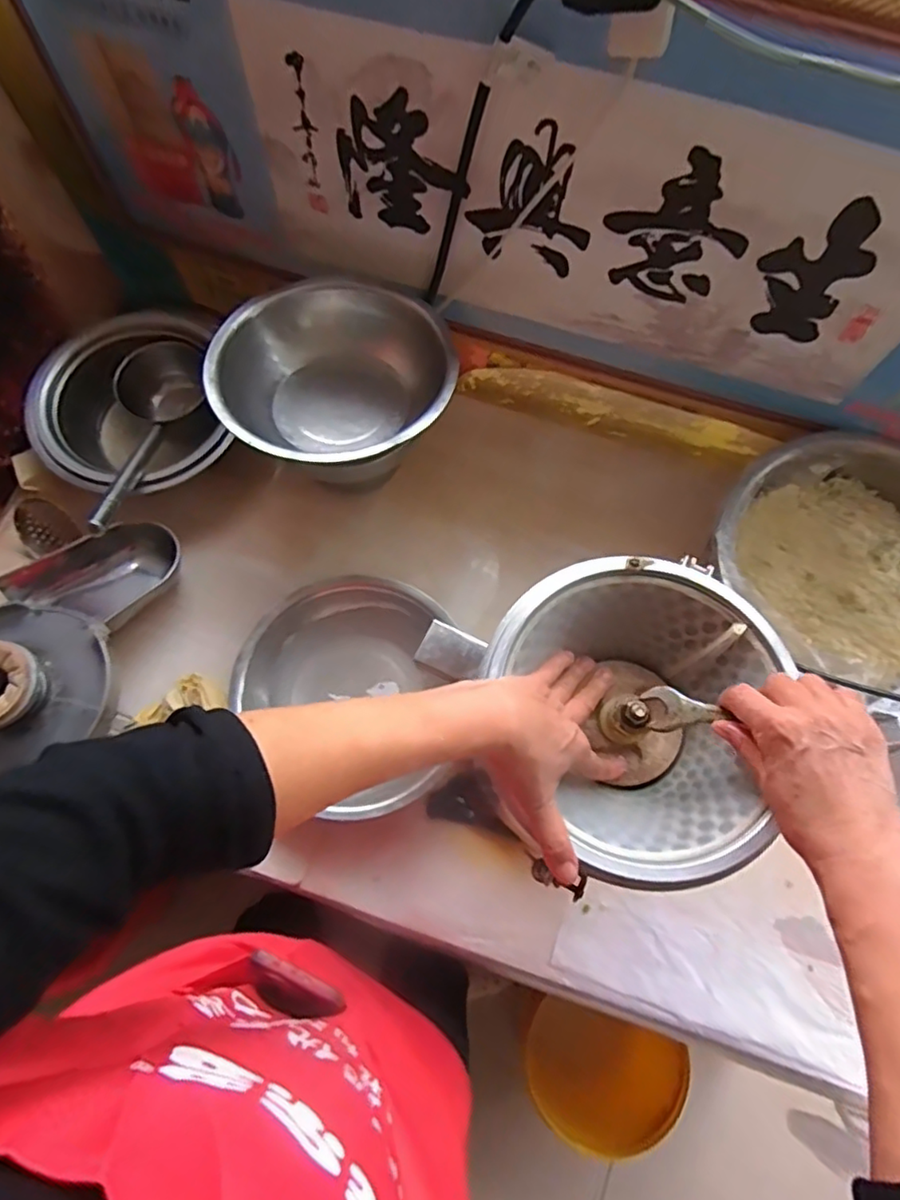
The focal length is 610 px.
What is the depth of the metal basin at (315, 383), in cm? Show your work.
Edges: (203, 383), (457, 383)
Actual span ~ 34.3 cm
Span in the image = 457 - 203 = 254 px
Depth = focal length * actual span / span in the image = 610 * 34.3 / 254 = 82.4 cm
